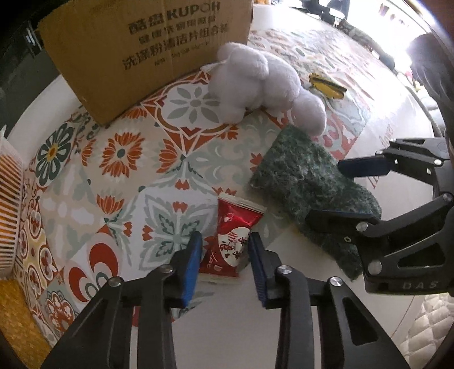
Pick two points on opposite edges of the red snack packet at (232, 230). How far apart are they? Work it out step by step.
True size ≈ 5.7 cm
Endpoints: (219, 275), (243, 198)
Apparent size = √((243 - 219)² + (275 - 198)²) = 81 px
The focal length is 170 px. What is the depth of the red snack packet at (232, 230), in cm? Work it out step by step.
Distance = focal length × true size / apparent size = 170 × 5.7 / 81 = 12.0 cm
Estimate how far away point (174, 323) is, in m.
0.106
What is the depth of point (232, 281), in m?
0.120
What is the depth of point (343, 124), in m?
0.175
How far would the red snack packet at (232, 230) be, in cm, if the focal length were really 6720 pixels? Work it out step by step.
Distance = focal length × true size / apparent size = 6720 × 5.7 / 81 = 472.9 cm
